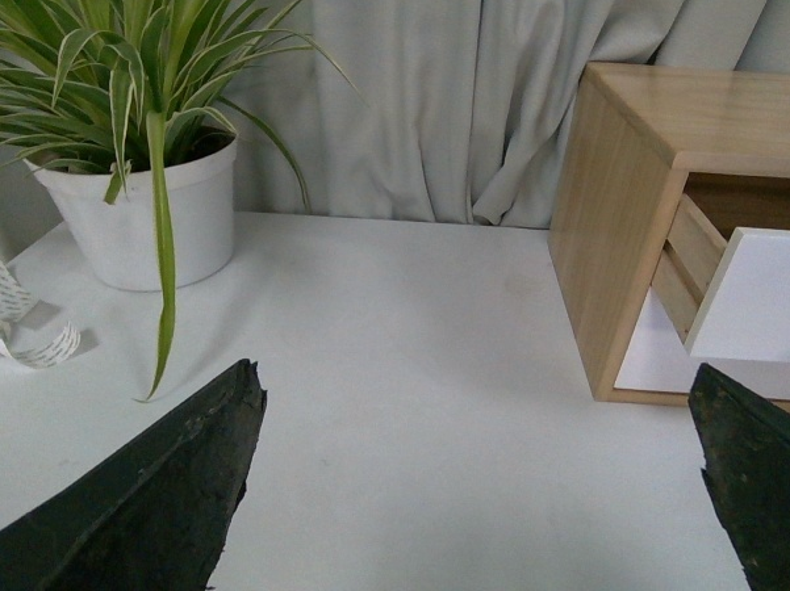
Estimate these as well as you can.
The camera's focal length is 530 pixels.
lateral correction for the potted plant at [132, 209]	left
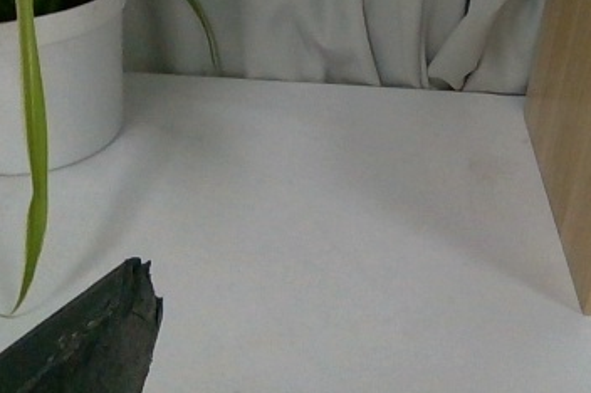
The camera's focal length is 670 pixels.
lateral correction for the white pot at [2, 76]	left
